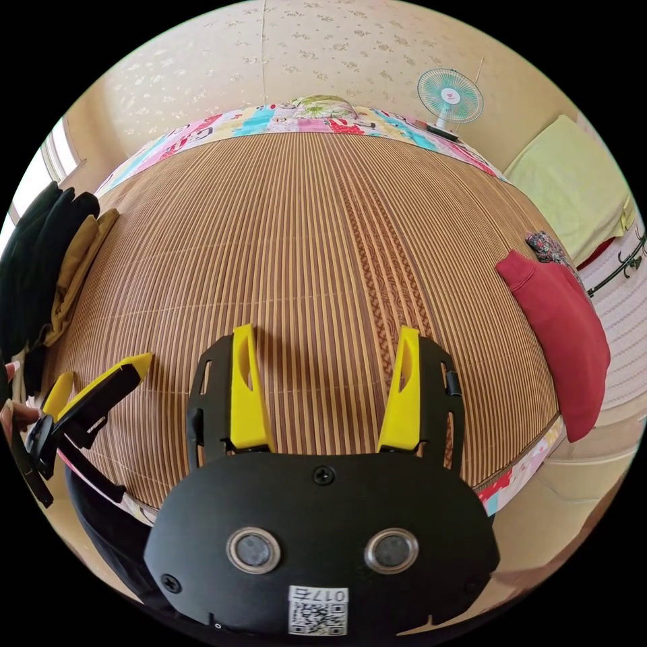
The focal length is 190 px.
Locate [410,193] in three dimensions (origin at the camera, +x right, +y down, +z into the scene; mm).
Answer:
(152, -244, 268)

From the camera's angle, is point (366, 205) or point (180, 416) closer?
point (180, 416)

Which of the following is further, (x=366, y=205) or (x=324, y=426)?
(x=366, y=205)

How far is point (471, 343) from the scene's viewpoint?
175 millimetres

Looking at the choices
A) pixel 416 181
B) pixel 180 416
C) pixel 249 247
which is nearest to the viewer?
pixel 180 416

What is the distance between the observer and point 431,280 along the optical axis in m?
0.199

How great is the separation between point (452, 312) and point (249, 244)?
24.5 centimetres

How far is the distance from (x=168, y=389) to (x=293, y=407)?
0.120 meters

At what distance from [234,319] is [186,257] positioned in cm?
12.1

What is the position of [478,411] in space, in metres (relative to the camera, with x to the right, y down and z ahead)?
(0.160, 0.084, 0.150)

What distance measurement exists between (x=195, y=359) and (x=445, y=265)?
29.9cm

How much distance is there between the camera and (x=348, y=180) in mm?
262

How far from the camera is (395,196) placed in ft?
0.843

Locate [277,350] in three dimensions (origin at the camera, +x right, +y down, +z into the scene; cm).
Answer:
(-4.1, 1.7, 15.8)

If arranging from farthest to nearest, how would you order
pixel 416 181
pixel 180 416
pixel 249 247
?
pixel 416 181
pixel 249 247
pixel 180 416

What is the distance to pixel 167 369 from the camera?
142 millimetres

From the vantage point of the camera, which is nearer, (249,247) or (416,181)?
(249,247)

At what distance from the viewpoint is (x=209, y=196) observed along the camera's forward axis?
0.235 m

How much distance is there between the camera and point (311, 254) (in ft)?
0.649

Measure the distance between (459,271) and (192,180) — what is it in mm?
503

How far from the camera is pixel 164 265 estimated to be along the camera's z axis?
0.601 ft

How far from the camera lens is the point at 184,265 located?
184mm

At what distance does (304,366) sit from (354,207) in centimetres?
22.7
